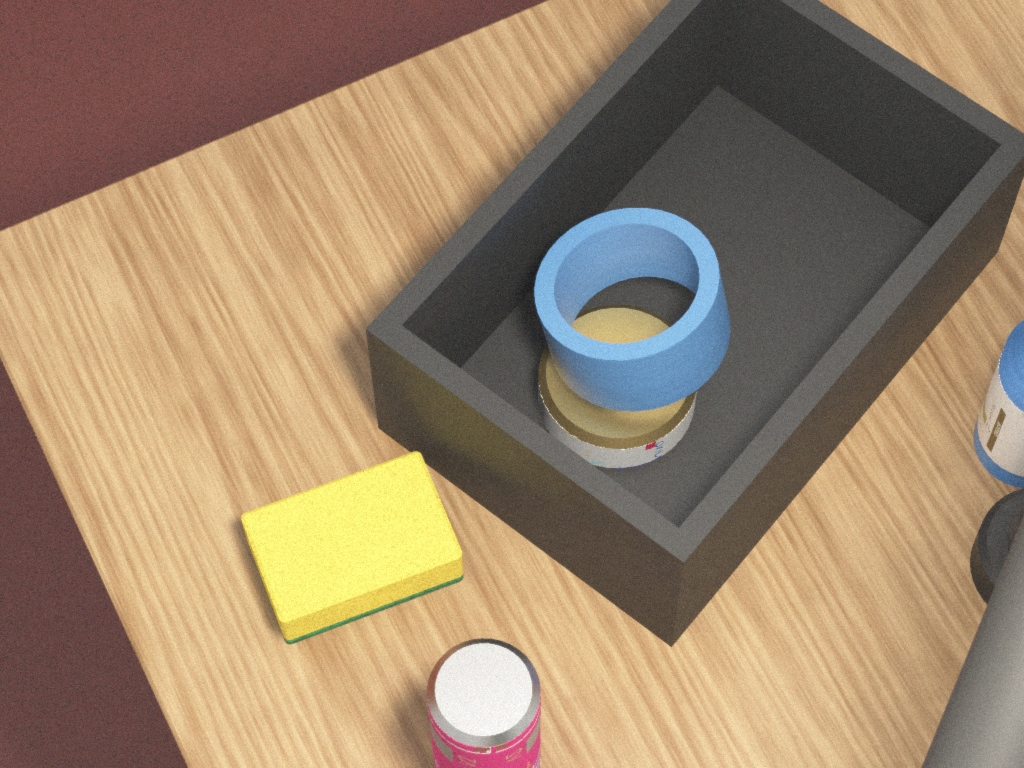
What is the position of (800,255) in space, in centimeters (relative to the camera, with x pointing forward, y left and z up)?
(144.6, -16.1, 7.2)

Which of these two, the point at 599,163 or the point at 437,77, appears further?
the point at 437,77

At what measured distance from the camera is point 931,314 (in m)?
1.394

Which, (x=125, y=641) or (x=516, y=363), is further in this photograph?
(x=125, y=641)

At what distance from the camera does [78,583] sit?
2.100m

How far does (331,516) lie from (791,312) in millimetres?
284

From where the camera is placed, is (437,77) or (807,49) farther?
(437,77)

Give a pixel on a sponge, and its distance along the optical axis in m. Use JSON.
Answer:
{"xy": [353, 547], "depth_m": 1.336}

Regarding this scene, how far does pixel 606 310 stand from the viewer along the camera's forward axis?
1.392 m

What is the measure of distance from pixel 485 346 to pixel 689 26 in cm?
20.6

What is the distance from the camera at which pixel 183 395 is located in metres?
1.414

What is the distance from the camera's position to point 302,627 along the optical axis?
1.336 metres

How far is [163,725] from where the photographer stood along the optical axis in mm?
2048

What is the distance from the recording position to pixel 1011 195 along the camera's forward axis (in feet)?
4.518

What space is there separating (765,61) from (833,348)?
0.718ft

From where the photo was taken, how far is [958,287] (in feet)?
4.635

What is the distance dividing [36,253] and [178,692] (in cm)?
27.4

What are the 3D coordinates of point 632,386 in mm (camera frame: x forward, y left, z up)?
(1331, -62, -1)
